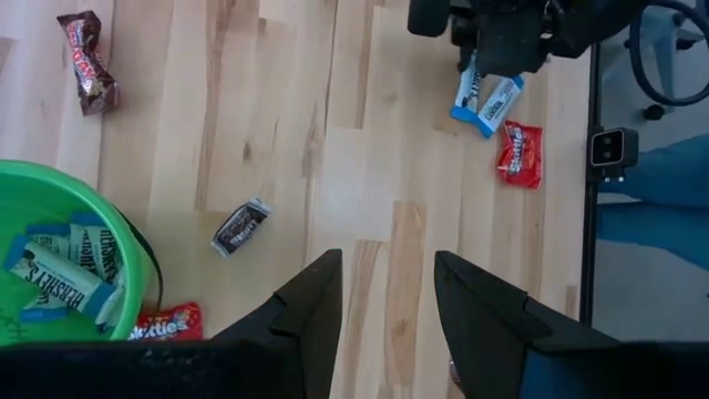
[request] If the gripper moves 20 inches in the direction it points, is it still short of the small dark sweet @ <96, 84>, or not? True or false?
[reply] False.
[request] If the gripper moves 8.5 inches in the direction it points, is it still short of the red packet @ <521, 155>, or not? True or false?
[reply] True.
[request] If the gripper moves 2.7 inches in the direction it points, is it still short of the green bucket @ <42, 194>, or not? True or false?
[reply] True.
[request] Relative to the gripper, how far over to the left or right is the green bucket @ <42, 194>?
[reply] That's 255 millimeters to the left.
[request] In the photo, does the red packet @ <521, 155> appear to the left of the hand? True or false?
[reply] False.
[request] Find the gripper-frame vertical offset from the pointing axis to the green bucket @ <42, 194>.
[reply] In the gripper's own frame, the vertical correction needed to align with the green bucket @ <42, 194> is 33 millimeters down.
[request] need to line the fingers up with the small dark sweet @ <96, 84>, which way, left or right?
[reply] I'd say left.
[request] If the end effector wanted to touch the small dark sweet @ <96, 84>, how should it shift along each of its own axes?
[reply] Move the gripper 261 millimeters to the left, 46 millimeters up and 261 millimeters forward.
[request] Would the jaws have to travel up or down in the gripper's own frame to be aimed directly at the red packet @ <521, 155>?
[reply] To aim directly at the red packet @ <521, 155>, the end effector must shift, in its own frame, down.
